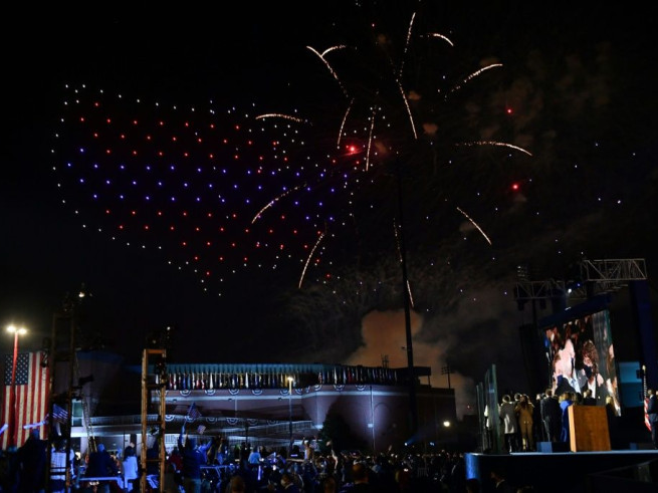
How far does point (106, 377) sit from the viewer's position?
71.2 meters

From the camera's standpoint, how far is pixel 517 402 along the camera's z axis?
2105 cm

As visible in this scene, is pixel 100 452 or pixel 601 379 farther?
pixel 601 379

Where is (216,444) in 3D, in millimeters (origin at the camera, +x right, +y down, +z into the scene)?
(-3217, 5657, 21144)

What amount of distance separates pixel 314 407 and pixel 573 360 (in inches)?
1685

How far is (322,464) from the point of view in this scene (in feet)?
76.5

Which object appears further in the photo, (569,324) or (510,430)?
(569,324)

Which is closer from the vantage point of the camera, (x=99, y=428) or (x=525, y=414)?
(x=525, y=414)

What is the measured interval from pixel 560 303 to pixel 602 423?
17299mm

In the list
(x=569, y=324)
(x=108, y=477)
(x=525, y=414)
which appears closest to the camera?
(x=108, y=477)

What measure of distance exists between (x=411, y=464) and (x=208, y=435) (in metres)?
40.8

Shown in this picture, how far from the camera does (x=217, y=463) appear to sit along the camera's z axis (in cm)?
2097

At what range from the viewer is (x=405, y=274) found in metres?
26.4

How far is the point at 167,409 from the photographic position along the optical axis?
68.4 m

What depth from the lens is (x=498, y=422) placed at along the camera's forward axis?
1962 centimetres

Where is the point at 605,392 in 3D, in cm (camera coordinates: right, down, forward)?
(1035, 546, 2784)

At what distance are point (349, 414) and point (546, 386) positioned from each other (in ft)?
117

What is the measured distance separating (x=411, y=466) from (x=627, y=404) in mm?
25284

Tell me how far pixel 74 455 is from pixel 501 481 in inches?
607

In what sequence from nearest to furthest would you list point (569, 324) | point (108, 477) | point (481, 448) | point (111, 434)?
point (108, 477)
point (481, 448)
point (569, 324)
point (111, 434)

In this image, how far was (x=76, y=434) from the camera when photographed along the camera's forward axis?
61659mm

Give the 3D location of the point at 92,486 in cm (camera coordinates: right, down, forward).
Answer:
(-514, 523, 1610)

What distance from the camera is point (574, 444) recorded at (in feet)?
58.0
